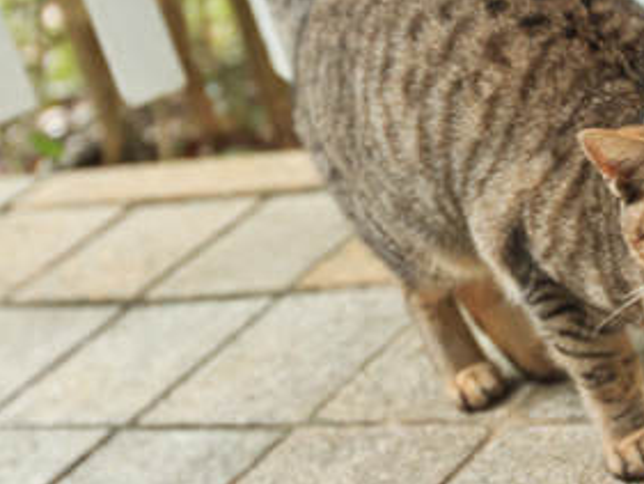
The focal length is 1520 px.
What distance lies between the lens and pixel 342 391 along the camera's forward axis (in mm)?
2984

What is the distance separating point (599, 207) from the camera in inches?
90.8

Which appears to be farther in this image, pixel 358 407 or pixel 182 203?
pixel 182 203

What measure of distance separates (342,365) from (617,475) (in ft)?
2.73

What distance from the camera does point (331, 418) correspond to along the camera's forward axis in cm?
290

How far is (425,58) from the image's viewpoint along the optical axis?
8.41 feet

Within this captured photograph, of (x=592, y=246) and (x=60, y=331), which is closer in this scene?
(x=592, y=246)

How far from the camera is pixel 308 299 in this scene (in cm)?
340

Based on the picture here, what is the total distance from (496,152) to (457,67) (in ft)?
0.55

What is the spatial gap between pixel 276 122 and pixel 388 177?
2406 mm

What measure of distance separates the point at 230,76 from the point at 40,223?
4.97 ft

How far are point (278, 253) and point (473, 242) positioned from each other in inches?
43.0

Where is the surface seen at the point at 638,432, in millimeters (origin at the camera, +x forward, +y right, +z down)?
(2352, 492, 297)

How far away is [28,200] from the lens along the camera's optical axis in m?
4.56

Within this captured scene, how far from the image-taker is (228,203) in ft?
13.2

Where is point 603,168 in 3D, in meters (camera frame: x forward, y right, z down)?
(2.13, 0.40, -0.10)

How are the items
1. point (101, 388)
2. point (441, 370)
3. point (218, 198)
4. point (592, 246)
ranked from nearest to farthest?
1. point (592, 246)
2. point (441, 370)
3. point (101, 388)
4. point (218, 198)

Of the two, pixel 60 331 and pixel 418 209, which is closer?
pixel 418 209

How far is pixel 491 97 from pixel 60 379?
56.3 inches

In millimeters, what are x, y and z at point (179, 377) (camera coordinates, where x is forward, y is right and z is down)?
(3285, -301, 287)

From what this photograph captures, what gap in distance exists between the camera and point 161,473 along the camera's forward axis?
9.67 feet

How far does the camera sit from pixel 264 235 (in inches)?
148

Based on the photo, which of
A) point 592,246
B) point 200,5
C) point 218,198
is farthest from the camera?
point 200,5
